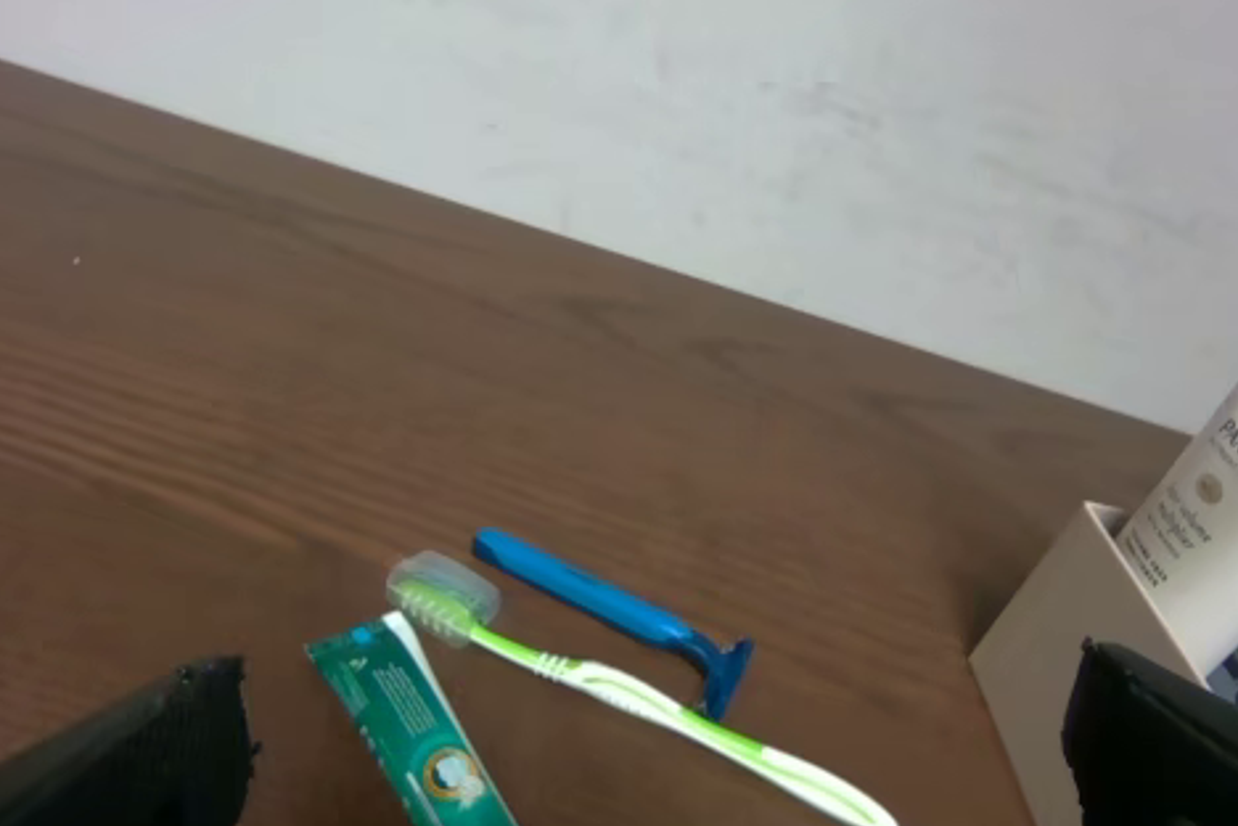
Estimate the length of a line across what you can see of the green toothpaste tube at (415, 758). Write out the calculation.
Actual size ≈ 2.4 cm
Edge pixels: (385, 775), (464, 732)
Size in pixels = √((464 − 385)² + (775 − 732)²) = 90 px
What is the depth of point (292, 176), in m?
0.567
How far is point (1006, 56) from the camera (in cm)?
53.0
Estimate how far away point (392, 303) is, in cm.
47.3
